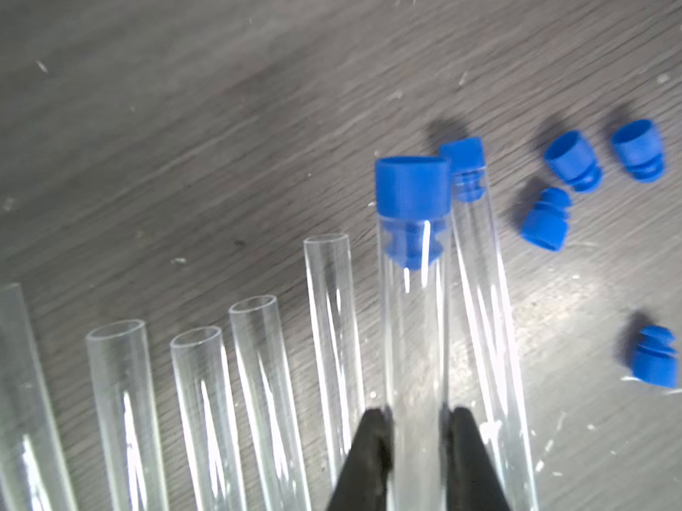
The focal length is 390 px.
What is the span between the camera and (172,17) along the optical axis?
13.2 centimetres

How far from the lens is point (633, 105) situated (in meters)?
0.134

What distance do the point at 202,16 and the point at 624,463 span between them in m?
0.233

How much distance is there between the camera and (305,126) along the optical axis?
137 mm

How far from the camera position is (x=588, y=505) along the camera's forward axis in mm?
165

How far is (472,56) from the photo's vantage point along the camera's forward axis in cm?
13.2

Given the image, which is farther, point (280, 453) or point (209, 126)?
point (280, 453)

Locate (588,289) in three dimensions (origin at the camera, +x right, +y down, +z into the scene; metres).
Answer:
(0.101, 0.013, 0.148)

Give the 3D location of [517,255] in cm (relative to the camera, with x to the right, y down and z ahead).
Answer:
(6.9, 0.0, 14.5)

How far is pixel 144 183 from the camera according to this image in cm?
14.1

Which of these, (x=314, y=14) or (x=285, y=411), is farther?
(x=285, y=411)

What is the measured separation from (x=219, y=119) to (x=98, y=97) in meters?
0.037

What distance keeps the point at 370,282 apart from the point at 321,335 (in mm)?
26

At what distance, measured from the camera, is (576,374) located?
0.154 m

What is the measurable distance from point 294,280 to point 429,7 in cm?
10.4

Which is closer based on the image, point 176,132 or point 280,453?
point 176,132

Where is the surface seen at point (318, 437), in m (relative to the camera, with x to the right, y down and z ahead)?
(-0.007, 0.063, 0.158)

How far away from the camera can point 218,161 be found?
0.458ft

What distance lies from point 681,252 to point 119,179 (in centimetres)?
21.5

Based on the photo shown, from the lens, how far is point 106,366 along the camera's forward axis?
149 mm

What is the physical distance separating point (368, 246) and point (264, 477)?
90 millimetres
